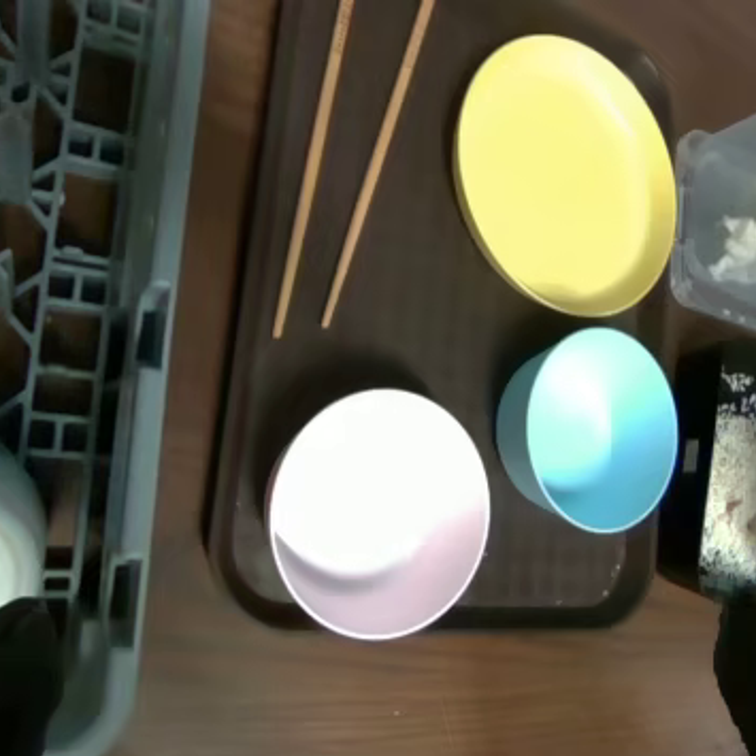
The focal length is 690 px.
The gap from the gripper tips to the black tray seen at (437,331) is around 0.324 metres.
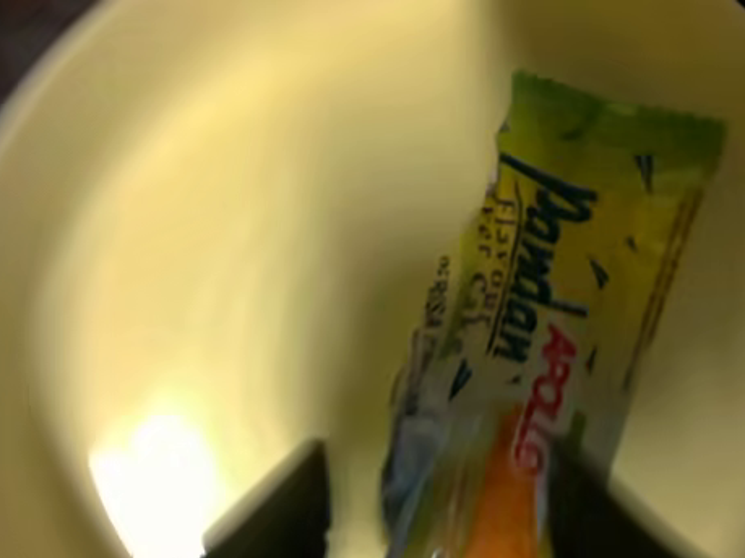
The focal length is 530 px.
The gap from the gripper tips to the plate seen at (218,193) is around 0.073 metres.
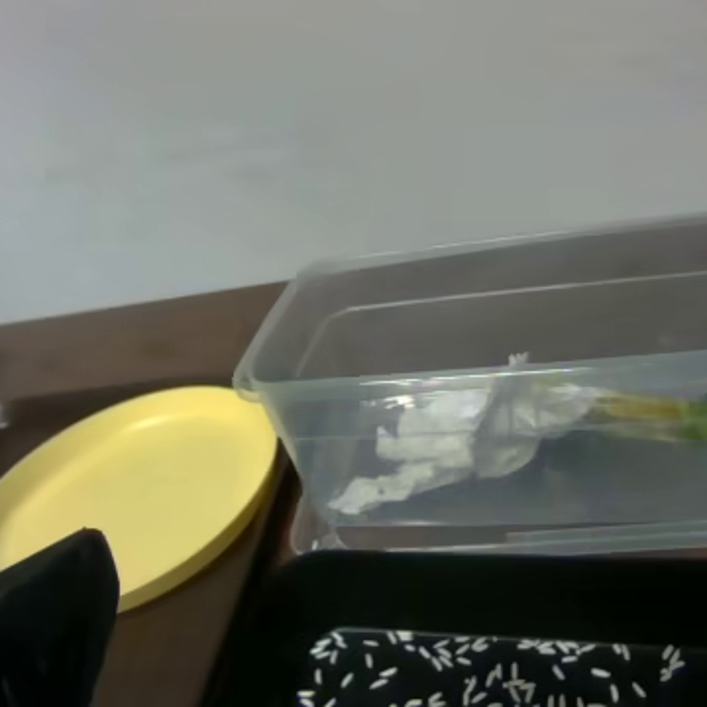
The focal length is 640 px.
The gap from the gripper tips to the plate seen at (150,474) is around 0.354 metres.
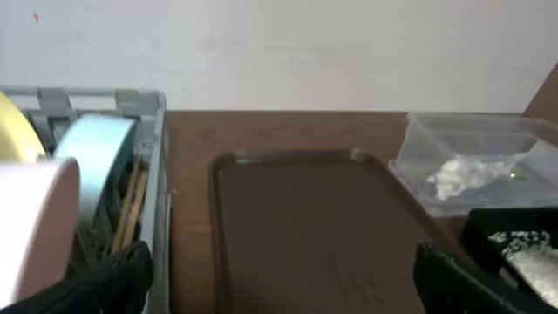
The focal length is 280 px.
The gap from the gripper tips to the black tray seen at (318,235) is around 0.278 metres.
